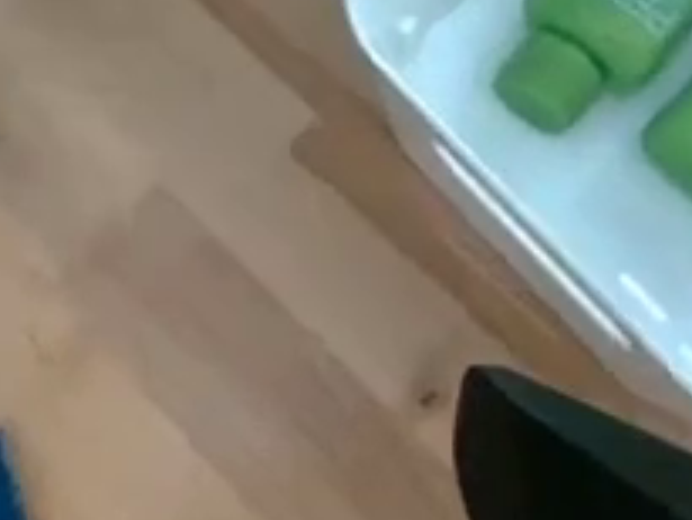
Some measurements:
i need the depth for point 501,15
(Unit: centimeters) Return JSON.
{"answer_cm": 30}
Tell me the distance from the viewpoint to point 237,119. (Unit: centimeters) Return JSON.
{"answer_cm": 31}
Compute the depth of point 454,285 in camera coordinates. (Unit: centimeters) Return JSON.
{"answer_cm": 30}
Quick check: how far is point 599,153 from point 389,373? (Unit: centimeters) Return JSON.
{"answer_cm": 8}
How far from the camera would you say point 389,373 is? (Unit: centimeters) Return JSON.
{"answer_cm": 30}
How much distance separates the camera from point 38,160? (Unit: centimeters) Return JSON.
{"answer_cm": 31}
